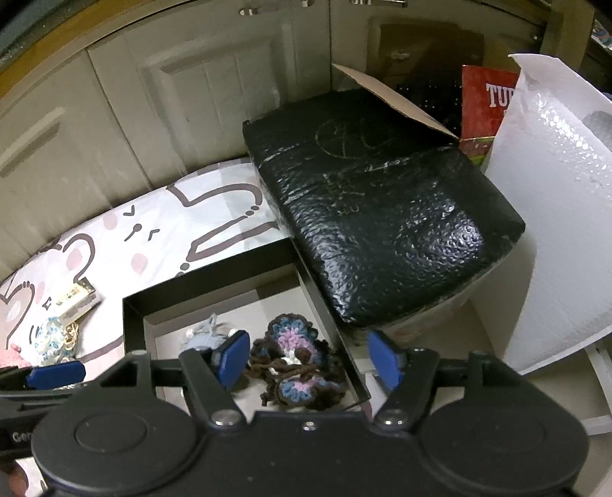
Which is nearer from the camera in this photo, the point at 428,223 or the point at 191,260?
the point at 428,223

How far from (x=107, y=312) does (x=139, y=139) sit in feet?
0.873

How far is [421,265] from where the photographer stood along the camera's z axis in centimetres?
24.7

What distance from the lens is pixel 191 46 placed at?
0.273 metres

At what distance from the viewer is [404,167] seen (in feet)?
0.977

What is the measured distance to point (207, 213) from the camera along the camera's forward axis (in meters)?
0.397

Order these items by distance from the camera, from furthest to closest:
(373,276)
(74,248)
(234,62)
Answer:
1. (74,248)
2. (234,62)
3. (373,276)

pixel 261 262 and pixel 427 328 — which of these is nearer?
pixel 261 262

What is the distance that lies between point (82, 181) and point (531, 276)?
709 mm

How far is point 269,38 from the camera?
307 millimetres

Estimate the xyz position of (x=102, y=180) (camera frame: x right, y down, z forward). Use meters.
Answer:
(-0.357, -0.144, 0.373)

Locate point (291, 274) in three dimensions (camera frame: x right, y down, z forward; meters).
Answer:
(-0.023, 0.011, 0.328)

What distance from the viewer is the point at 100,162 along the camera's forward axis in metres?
0.347

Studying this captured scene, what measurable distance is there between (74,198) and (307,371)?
490 mm

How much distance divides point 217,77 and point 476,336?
592mm

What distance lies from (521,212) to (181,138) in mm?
515

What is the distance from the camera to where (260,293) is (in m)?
0.321

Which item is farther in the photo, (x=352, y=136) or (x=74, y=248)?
(x=74, y=248)

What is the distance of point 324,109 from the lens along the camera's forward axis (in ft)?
1.237

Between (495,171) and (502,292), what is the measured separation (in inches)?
7.20

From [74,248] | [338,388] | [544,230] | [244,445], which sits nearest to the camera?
[244,445]

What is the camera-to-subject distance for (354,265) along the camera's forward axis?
253mm

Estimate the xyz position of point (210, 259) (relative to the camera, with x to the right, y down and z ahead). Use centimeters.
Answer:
(-13.0, -0.7, 35.2)
